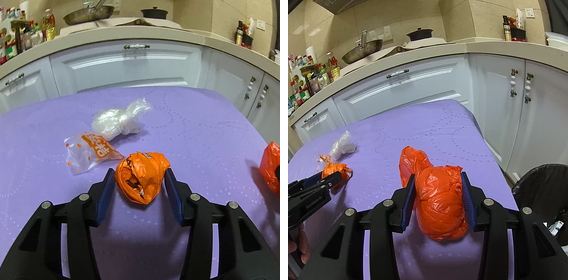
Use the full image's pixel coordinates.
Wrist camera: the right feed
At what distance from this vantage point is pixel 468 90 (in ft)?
2.560

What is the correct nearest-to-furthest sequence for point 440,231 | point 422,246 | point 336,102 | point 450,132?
point 440,231
point 422,246
point 450,132
point 336,102

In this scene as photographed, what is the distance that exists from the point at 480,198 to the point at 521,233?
38mm

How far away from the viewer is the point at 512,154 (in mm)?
591

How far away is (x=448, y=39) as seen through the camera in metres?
0.979

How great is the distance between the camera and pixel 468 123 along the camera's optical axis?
0.251 metres

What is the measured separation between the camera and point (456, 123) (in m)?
0.256

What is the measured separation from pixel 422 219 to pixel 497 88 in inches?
25.19

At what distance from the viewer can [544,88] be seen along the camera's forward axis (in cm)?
28.4

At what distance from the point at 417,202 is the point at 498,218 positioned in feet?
0.207

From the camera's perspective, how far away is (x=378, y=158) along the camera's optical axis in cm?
22.4

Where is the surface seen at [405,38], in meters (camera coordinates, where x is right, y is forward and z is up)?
(-0.227, 0.919, 0.909)

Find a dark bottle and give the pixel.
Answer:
[506, 28]

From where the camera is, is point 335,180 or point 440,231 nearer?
point 440,231

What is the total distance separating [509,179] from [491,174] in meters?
0.675

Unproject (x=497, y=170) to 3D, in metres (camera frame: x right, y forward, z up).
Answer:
(0.092, 0.153, -0.040)

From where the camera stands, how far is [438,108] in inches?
12.67

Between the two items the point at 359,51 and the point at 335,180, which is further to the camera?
the point at 359,51
